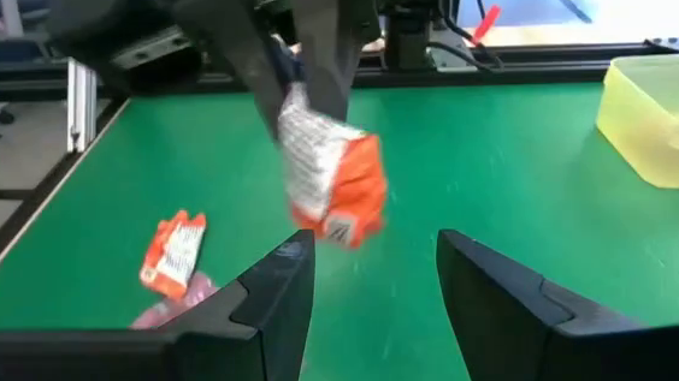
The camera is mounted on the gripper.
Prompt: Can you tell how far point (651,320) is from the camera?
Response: The camera sees point (651,320) at a depth of 248 millimeters.

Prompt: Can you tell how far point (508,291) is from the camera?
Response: The camera sees point (508,291) at a depth of 71 millimeters.

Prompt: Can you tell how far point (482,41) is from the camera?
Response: The camera sees point (482,41) at a depth of 576 millimeters.

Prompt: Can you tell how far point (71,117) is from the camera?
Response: The camera sees point (71,117) at a depth of 434 millimeters.

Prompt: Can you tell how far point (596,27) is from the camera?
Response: The camera sees point (596,27) at a depth of 597 millimeters.

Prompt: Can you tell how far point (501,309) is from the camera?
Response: The camera sees point (501,309) at a depth of 73 millimeters.

